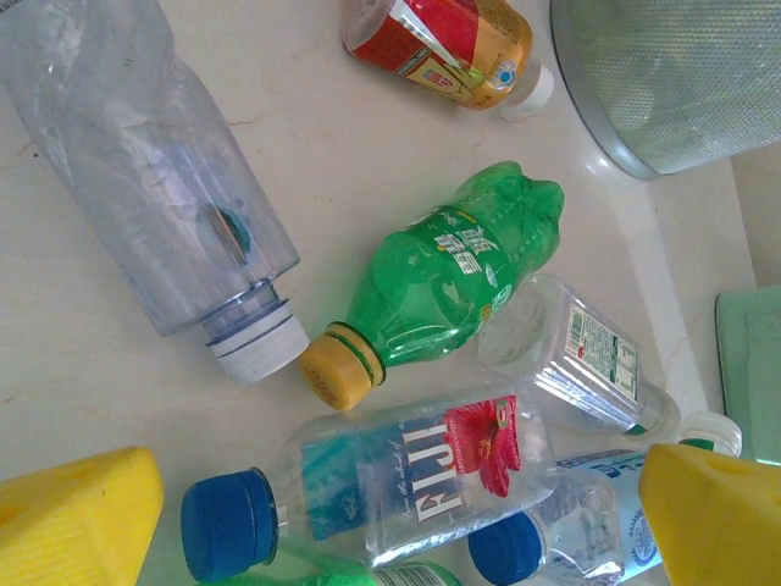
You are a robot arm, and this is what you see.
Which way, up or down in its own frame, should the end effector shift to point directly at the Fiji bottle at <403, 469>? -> Down.
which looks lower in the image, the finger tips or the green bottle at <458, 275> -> The finger tips.
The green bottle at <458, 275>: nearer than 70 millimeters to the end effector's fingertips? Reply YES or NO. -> NO.
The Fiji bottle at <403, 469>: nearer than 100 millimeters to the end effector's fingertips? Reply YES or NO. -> YES.
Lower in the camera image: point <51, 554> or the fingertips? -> Point <51, 554>.
